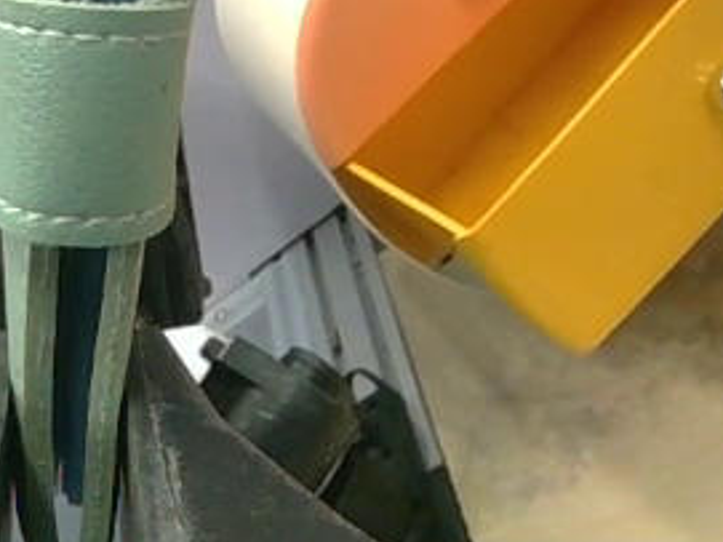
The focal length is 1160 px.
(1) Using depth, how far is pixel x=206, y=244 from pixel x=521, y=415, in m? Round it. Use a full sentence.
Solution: The direct distance between pixel x=206, y=244 and pixel x=521, y=415 works out to 0.31 metres.
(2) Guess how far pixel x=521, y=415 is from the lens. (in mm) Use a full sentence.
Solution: Pixel x=521, y=415 appears at a camera distance of 637 millimetres.
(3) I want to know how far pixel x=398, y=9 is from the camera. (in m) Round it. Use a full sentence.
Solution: In camera coordinates, pixel x=398, y=9 has a depth of 0.52 metres.
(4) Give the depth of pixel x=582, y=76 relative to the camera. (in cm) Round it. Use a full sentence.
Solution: Looking through the camera, pixel x=582, y=76 is about 60 centimetres away.
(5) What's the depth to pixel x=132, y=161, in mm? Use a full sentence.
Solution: Relative to the camera, pixel x=132, y=161 sits at a depth of 103 millimetres.
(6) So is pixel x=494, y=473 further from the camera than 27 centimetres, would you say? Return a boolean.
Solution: True
